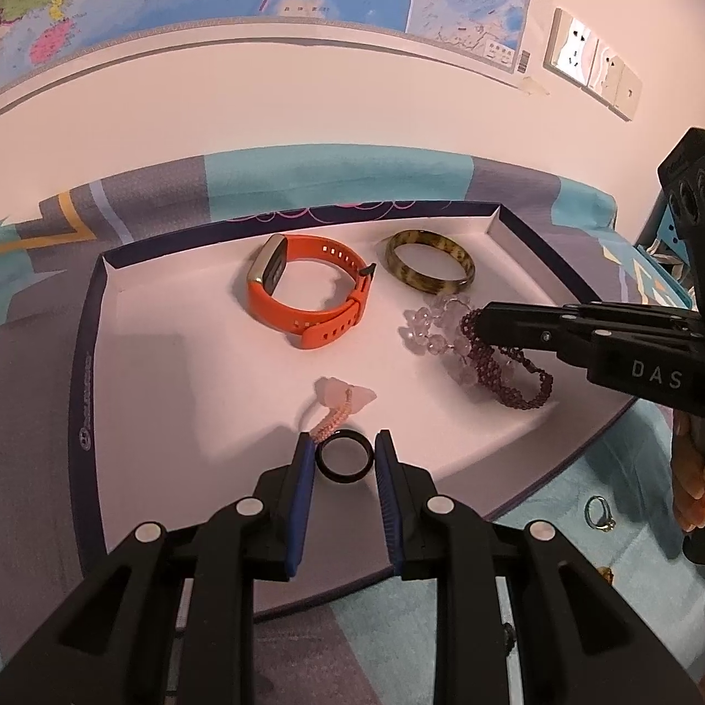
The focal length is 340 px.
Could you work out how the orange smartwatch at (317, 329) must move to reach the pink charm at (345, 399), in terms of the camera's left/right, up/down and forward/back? 1.2 centimetres right; 3.0 centimetres down; 0.6 centimetres back
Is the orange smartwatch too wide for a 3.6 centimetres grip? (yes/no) yes
